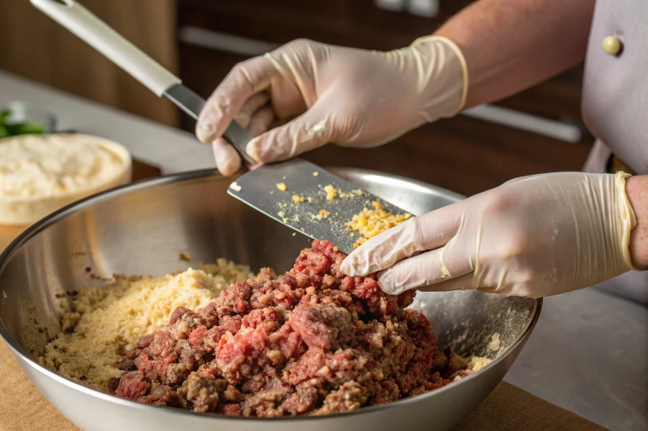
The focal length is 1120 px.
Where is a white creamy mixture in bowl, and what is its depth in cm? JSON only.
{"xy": [34, 175], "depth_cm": 92.4}
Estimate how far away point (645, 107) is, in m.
0.735
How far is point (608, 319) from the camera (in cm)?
78.1
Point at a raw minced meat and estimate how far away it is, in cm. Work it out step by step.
Position in the image: (290, 346)
Edge pixels: (118, 363), (466, 361)
Size in pixels = sqrt((466 - 118)**2 + (363 - 361)**2) = 348 px
Physical size ~ 19.4 cm
Depth = focal length * physical size / size in pixels = 1120 * 19.4 / 348 = 62.4 cm
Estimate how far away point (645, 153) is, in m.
0.740
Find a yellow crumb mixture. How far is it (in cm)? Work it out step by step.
Position in the image: (127, 317)
Edge pixels: (42, 363), (230, 262)
Size in pixels = sqrt((230 - 42)**2 + (363 - 262)**2) = 213 px
Physical size ~ 13.7 cm
Depth = focal length * physical size / size in pixels = 1120 * 13.7 / 213 = 72.0 cm
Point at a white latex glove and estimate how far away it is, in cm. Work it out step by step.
Position in the image: (510, 238)
Edge pixels: (340, 267), (635, 219)
Size in pixels = sqrt((635 - 340)**2 + (267 - 219)**2) = 299 px
Physical size ~ 16.8 cm
Depth = focal length * physical size / size in pixels = 1120 * 16.8 / 299 = 62.9 cm
